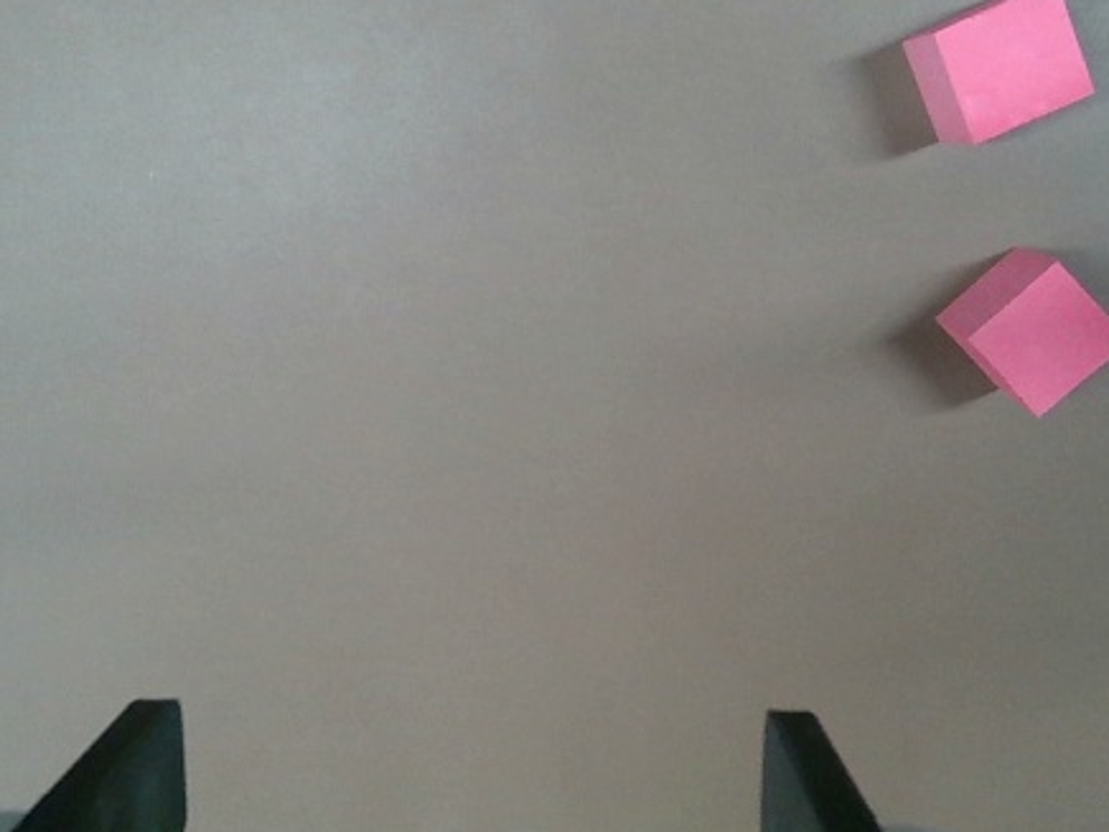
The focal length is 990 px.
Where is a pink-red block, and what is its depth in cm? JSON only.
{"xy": [1041, 337], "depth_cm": 51.0}
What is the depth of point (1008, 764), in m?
0.64
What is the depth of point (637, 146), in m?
0.56
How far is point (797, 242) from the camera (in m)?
0.57
